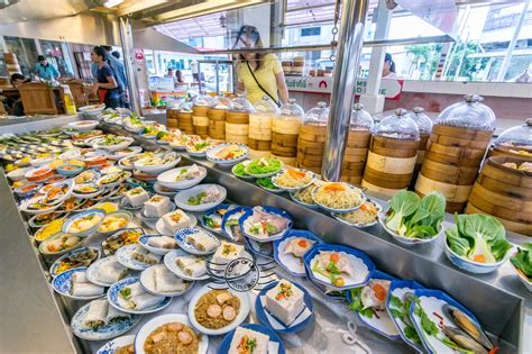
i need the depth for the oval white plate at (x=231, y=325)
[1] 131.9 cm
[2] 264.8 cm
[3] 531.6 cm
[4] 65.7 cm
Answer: 4
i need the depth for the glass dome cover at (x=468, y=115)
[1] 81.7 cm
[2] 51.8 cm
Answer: 1
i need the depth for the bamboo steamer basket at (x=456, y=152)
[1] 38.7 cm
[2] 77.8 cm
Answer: 2
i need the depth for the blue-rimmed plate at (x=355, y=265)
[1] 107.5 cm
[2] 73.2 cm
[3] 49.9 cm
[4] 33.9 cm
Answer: 2
